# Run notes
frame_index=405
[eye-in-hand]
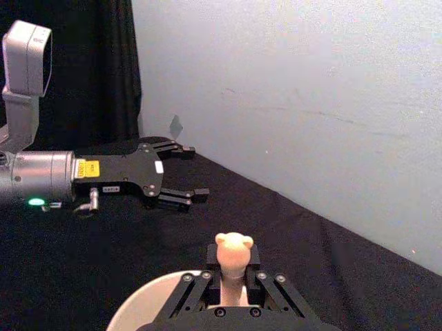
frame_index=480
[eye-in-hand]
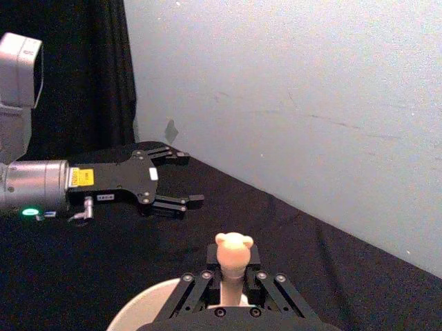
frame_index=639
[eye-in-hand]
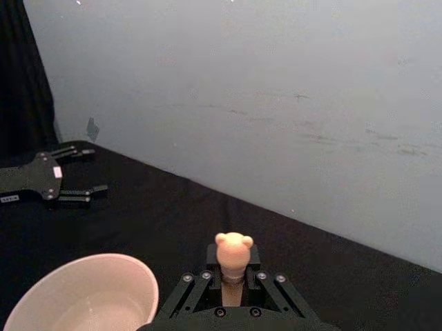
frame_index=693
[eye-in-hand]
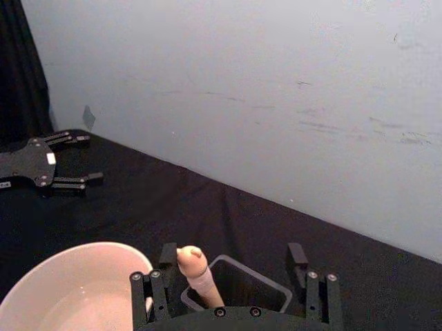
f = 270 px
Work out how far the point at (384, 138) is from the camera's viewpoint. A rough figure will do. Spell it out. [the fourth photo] fifteen inches
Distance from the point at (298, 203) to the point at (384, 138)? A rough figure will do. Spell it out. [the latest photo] seven inches
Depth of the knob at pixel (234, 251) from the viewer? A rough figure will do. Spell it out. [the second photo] five inches
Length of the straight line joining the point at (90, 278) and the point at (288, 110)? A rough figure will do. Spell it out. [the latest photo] fourteen inches
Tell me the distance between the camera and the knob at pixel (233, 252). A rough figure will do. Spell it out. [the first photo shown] five inches
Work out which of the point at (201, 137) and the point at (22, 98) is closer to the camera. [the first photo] the point at (22, 98)
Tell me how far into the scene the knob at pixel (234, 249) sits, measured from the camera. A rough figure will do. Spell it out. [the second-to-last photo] five inches
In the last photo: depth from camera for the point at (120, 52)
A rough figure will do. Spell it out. twenty-four inches
